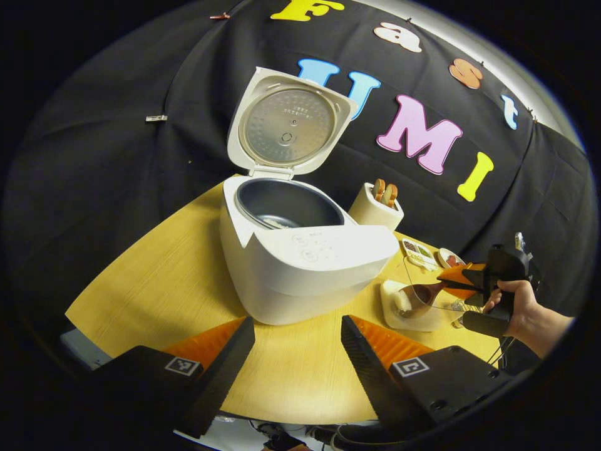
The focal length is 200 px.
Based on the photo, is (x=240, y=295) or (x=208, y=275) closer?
(x=240, y=295)

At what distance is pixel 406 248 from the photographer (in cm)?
65.4

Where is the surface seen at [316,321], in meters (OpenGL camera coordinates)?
(0.030, -0.196, -0.324)

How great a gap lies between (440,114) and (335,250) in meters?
0.856

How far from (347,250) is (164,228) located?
411 mm

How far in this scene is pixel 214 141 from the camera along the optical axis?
2.257 ft

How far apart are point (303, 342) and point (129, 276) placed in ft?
1.103

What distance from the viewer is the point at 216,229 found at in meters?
0.456

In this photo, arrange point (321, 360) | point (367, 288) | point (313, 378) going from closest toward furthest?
point (313, 378), point (321, 360), point (367, 288)

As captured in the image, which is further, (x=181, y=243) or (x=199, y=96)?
(x=199, y=96)

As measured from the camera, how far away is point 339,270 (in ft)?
0.658

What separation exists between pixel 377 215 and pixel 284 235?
1.256ft

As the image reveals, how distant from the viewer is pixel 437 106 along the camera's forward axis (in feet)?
1.764

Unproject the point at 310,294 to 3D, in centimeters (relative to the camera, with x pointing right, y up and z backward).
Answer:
(1.2, -9.0, -21.9)

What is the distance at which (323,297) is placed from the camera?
0.789 ft

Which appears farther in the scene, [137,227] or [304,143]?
[137,227]

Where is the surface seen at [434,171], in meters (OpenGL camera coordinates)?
(0.581, 0.267, -0.701)

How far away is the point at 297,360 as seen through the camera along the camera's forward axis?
243 mm

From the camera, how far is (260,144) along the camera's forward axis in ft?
1.201

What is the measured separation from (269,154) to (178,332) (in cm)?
41.1

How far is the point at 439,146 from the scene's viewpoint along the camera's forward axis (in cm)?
63.7

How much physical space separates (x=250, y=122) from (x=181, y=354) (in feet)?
1.266

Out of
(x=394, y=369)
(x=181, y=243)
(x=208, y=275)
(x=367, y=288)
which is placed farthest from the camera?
(x=367, y=288)
